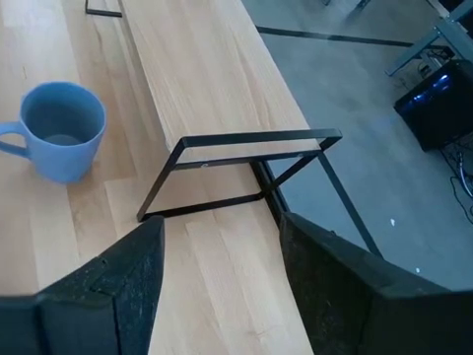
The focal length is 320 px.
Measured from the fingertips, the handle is 29.6 cm away.
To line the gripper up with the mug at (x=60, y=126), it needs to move 17.6 cm to the left.
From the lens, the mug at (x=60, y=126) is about 40.5 cm away.
